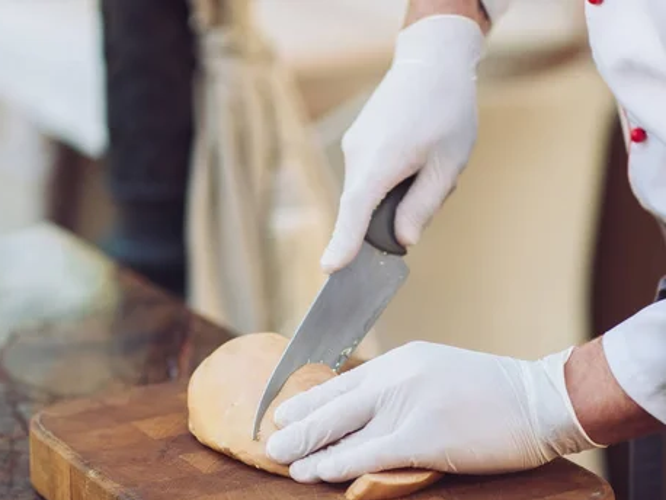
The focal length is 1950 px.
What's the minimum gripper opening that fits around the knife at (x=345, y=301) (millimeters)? roughly 43 millimeters
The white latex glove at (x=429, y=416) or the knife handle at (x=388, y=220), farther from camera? the knife handle
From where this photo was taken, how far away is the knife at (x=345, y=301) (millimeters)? roughly 1344 millimeters
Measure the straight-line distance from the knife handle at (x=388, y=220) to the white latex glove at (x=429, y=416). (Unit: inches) roughly 10.0 inches
